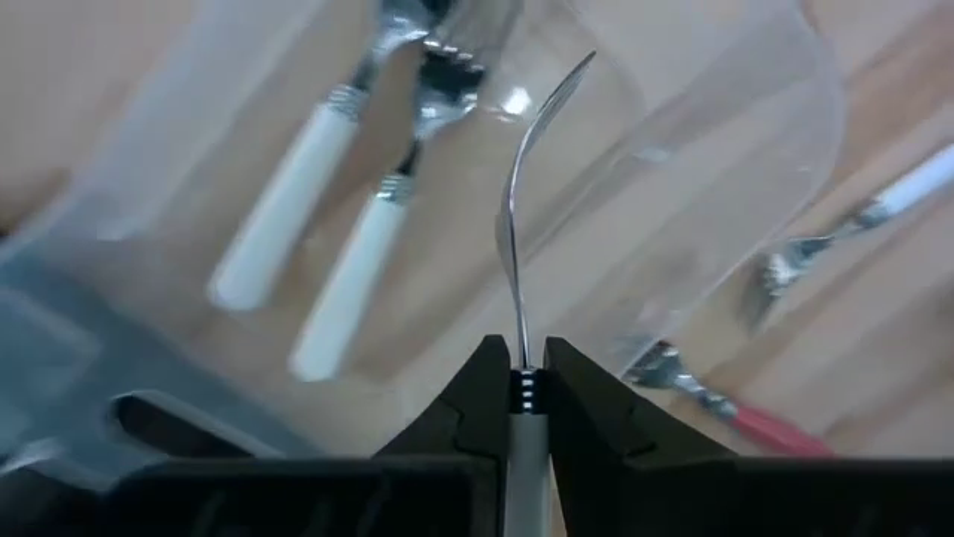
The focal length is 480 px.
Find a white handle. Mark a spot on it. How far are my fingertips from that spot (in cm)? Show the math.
Where the fingertips would meet: at (526, 357), depth: about 11.0 cm
White handle: at (336, 318), depth: about 19.1 cm
Forward = object depth - fingertip depth = 19.1 - 11.0 = 8.1 cm
Right of the fingertips: about -6.7 cm
Down from the fingertips: about -0.1 cm
Total distance = sqrt(forward^2 + right^2 + down^2) = sqrt(8.1^2 + (-6.7)^2 + (-0.1)^2) = 10.5 cm
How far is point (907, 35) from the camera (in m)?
0.198
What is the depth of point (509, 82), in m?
0.179
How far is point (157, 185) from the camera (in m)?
0.172
